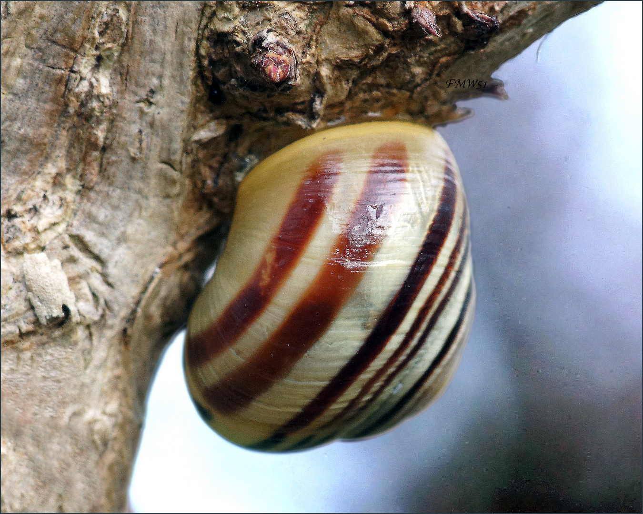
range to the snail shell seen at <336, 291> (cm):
3.1
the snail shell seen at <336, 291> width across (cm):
2.1
